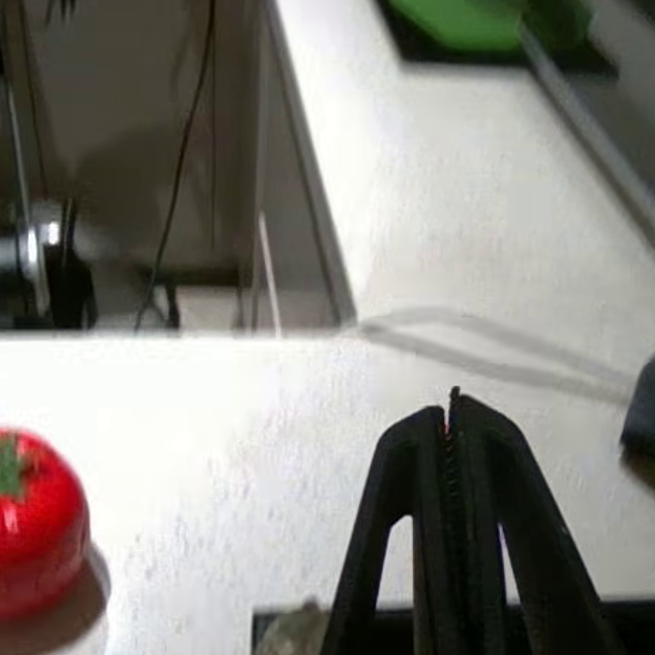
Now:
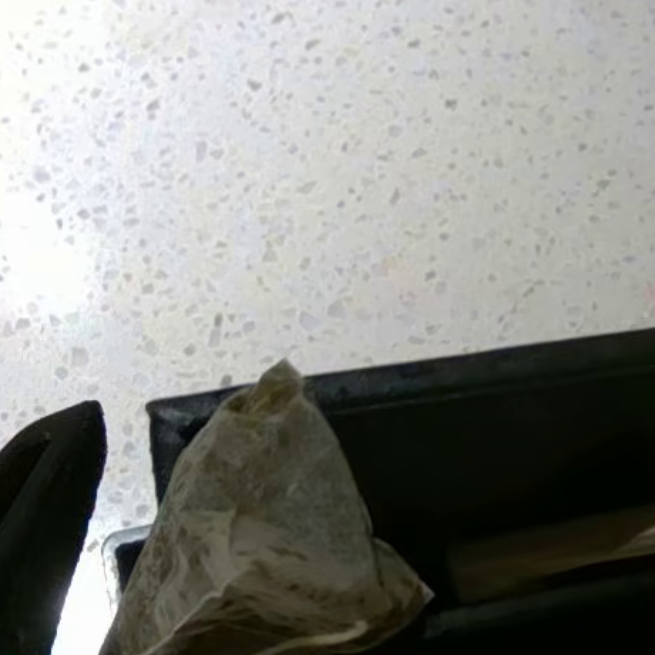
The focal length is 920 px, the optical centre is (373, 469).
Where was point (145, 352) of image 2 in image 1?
[226, 621]
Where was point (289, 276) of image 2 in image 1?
[314, 588]
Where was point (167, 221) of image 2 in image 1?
[247, 552]
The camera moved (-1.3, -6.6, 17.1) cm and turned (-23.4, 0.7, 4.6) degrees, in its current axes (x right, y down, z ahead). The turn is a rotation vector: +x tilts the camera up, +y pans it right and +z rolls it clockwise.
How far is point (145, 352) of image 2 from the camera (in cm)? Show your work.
Same point in image 1: (226, 621)
Lens distortion: small
Without the rotation = (226, 621) rotated by (23.4, -0.7, -4.6) degrees = (210, 252)
Shift in y = 252 − 352 = -100 px
Pixels from centre = 252 − 469 = -217 px
Depth = (focal length × move down − pixels from centre × move ahead) / shift = (920 × (-6.6) − (-217) × 17.1) / (-100) = (-6072 − (-3710.7)) / (-100) = -2361.3 / (-100) = 23.6 cm
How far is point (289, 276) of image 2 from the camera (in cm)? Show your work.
Same point in image 1: (314, 588)
Lens distortion: small
Without the rotation = (314, 588) rotated by (23.4, -0.7, -4.6) degrees = (295, 210)
Shift in y = 210 − 276 = -66 px
Pixels from centre = 210 − 469 = -259 px
Depth = (focal length × move down − pixels from centre × move ahead) / shift = (920 × (-6.6) − (-259) × 17.1) / (-66) = (-6072 − (-4428.9)) / (-66) = -1643.1 / (-66) = 24.9 cm
